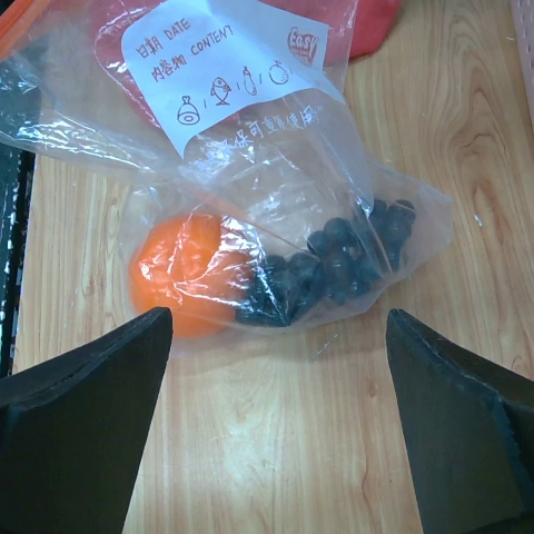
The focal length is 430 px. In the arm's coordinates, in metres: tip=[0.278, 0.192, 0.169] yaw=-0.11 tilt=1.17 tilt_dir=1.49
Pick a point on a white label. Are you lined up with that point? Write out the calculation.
White label: at (206, 60)
Spot straight below the gripper: (303, 360)
Offset right in the image ≈ -0.034 m
Offset up in the image ≈ 0.115 m
Image right, in the arm's axes = (cos(yaw), sin(yaw)) = (cos(-0.11), sin(-0.11)) = (0.994, -0.110)
Image up, in the arm's axes = (-sin(yaw), cos(yaw)) = (0.110, 0.994)
Move = offset right × image right + offset up × image up = -0.034 × (0.994, -0.110) + 0.115 × (0.110, 0.994) = (-0.021, 0.118) m
Goal = tip + move = (0.278, 0.192) + (-0.021, 0.118) = (0.257, 0.310) m
Distance to move = √((-0.021)² + 0.118²) = 0.120 m
Lined up (within 0.02 m)? 0.120 ≥ 0.02, so no
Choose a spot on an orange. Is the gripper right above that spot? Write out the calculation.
Orange: at (186, 269)
Spot straight below the gripper: (303, 360)
Offset right in the image ≈ -0.068 m
Offset up in the image ≈ 0.048 m
Image right, in the arm's axes = (cos(yaw), sin(yaw)) = (cos(-0.11), sin(-0.11)) = (0.994, -0.110)
Image up, in the arm's axes = (-sin(yaw), cos(yaw)) = (0.110, 0.994)
Move = offset right × image right + offset up × image up = -0.068 × (0.994, -0.110) + 0.048 × (0.110, 0.994) = (-0.062, 0.055) m
Goal = tip + move = (0.278, 0.192) + (-0.062, 0.055) = (0.216, 0.247) m
Distance to move = √((-0.062)² + 0.055²) = 0.083 m
Lined up (within 0.02 m)? 0.083 ≥ 0.02, so no
